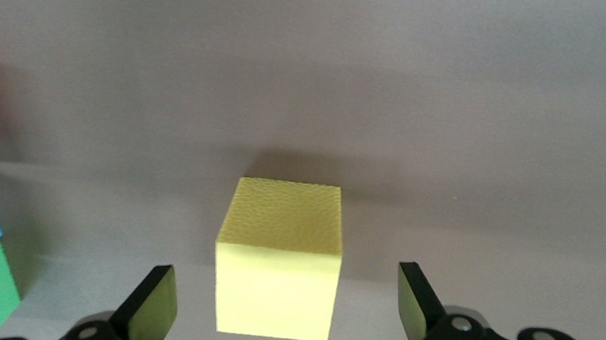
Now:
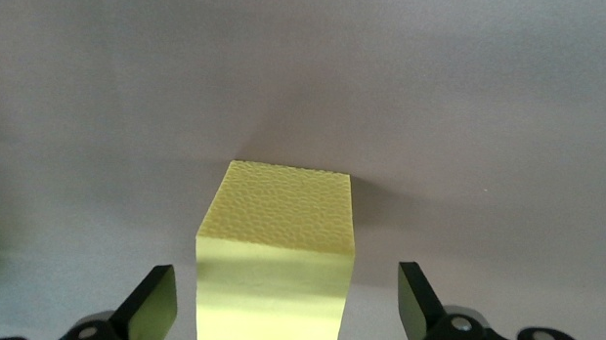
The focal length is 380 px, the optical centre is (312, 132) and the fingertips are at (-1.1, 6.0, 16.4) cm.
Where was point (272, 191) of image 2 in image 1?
[275, 203]
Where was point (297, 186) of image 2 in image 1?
[296, 198]
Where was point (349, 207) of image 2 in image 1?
[339, 215]
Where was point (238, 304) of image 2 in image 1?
[250, 296]
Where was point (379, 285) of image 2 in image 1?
[373, 280]
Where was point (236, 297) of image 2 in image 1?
[248, 291]
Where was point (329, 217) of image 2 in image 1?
[322, 224]
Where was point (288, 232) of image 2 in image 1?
[289, 237]
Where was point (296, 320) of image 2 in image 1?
[296, 309]
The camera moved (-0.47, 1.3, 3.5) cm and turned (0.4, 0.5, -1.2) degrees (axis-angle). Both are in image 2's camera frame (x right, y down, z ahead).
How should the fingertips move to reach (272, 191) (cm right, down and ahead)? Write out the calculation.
In image 1: (275, 203)
Lens distortion: small
With the camera's turn undone = (275, 203) rotated by (-0.4, -0.5, 1.2) degrees = (270, 205)
Parallax in y = 205 − 191 = 14 px
Pixels from centre = 205 − 132 = 73 px
Depth = (focal length × move down − pixels from centre × move ahead) ÷ parallax = (380 × 1.3 − 73 × 3.5) ÷ 14 = (494 − 255.5) ÷ 14 = 238.5 ÷ 14 = 17.0 cm
Right of the camera = (x − centre x) × depth ÷ focal length = (272 − 312) × 17.0 ÷ 380 = -1.8 cm
Down from the camera = (y − centre y) × depth ÷ focal length = (191 − 132) × 17.0 ÷ 380 = 2.6 cm
Offset = (right, down, depth) − fingertips = (-1.8, 2.6, 17.0) − (-1.1, 6.0, 16.4) = (-0.7, -3.4, 0.6) cm
Between the fingers? no
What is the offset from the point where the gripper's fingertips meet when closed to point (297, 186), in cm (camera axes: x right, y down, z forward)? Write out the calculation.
In image 1: (296, 198)
Lens distortion: small
With the camera's turn undone = (296, 198) rotated by (-0.4, -0.5, 1.2) degrees = (291, 200)
Parallax in y = 200 − 186 = 14 px
Pixels from centre = 200 − 132 = 68 px
Depth = (focal length × move down − pixels from centre × move ahead) ÷ parallax = (380 × 1.3 − 68 × 3.5) ÷ 14 = (494 − 238) ÷ 14 = 256 ÷ 14 = 18.3 cm
Right of the camera = (x − centre x) × depth ÷ focal length = (297 − 312) × 18.3 ÷ 380 = -0.7 cm
Down from the camera = (y − centre y) × depth ÷ focal length = (186 − 132) × 18.3 ÷ 380 = 2.6 cm
Offset = (right, down, depth) − fingertips = (-0.7, 2.6, 18.3) − (-1.1, 6.0, 16.4) = (0.4, -3.4, 1.9) cm
Between the fingers? no
